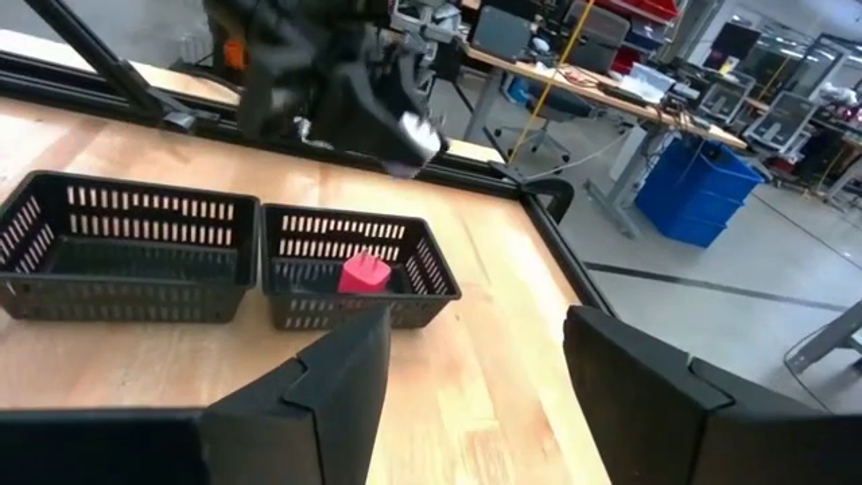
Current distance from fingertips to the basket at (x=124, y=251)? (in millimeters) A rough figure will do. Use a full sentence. The gap between the jaw tips and the basket at (x=124, y=251) is about 342 millimetres.
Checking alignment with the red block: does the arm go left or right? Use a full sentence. To bring the tool in line with the red block, nudge it left.
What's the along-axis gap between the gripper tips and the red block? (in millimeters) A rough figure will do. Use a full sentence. For the fingertips to be even with the red block, the arm must advance 223 millimetres.
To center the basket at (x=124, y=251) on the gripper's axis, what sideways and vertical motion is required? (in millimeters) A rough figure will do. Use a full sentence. To center the basket at (x=124, y=251) on the tool axis, the gripper moves 254 millimetres left and 68 millimetres down.
